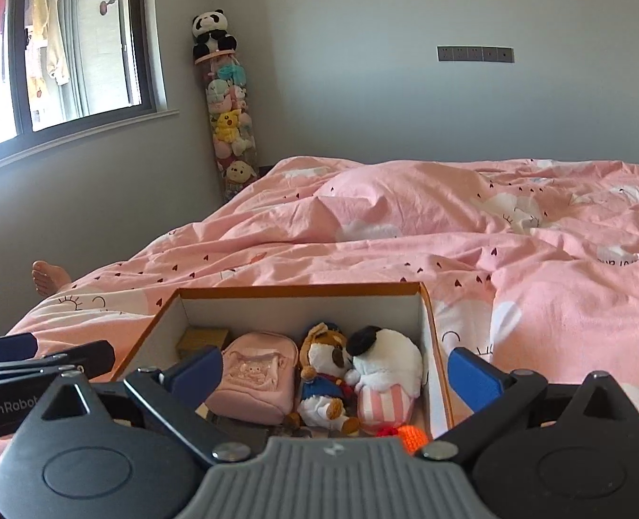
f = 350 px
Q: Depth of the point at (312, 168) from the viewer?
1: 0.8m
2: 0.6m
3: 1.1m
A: 3: 1.1m
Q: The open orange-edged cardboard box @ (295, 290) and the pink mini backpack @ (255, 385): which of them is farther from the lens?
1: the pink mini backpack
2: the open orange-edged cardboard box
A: 2: the open orange-edged cardboard box
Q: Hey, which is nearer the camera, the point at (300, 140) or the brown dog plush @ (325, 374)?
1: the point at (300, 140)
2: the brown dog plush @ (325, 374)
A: 2: the brown dog plush @ (325, 374)
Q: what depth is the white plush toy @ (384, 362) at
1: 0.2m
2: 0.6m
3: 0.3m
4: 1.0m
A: 3: 0.3m
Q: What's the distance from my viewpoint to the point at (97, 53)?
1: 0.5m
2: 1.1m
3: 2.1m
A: 3: 2.1m
